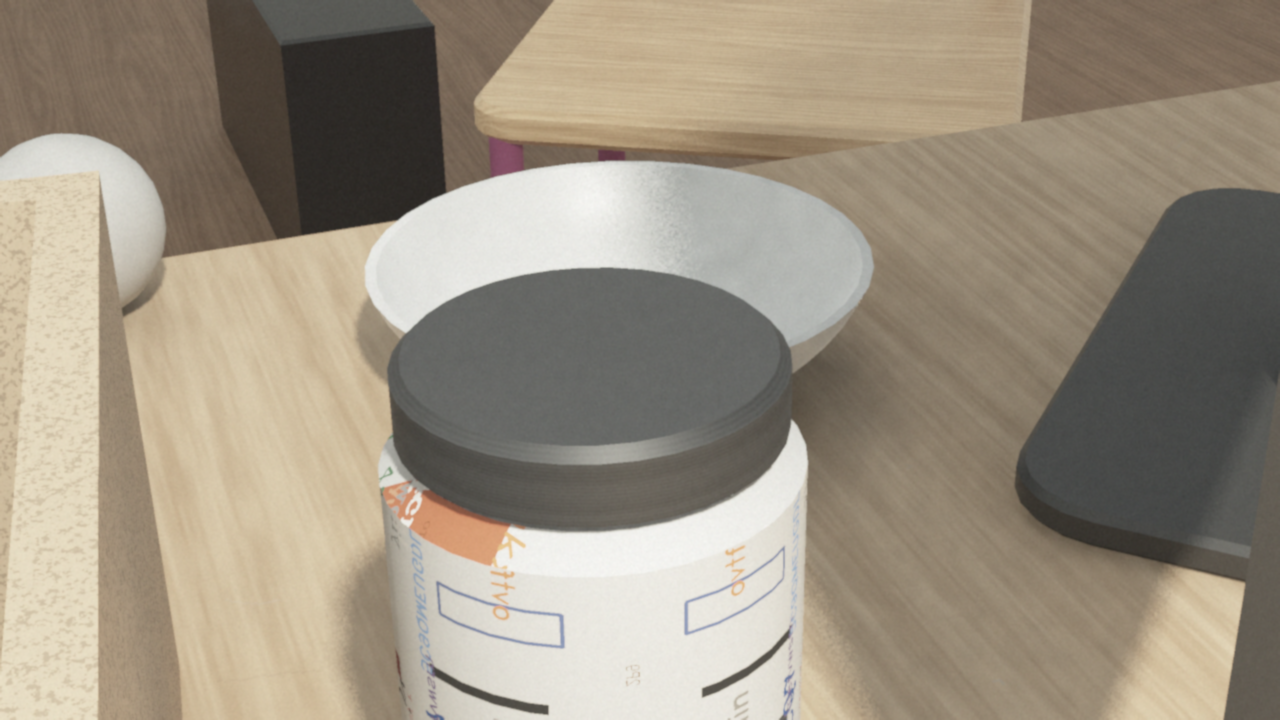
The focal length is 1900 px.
(1) Which is farther out, pixel (357, 31) or pixel (393, 601)?
Solution: Pixel (357, 31)
(2) Which is farther out, pixel (22, 414) or pixel (884, 95)?
Solution: Pixel (884, 95)
(3) Which is farther out, pixel (714, 383) or pixel (1175, 318)?
Solution: Pixel (1175, 318)
(4) Which is farther out, pixel (929, 414) or the jar at (595, 504)?
Solution: Pixel (929, 414)
(5) What distance separates the jar at (595, 504) from pixel (929, 414)? A rough figure will do.
Solution: Around 10 in
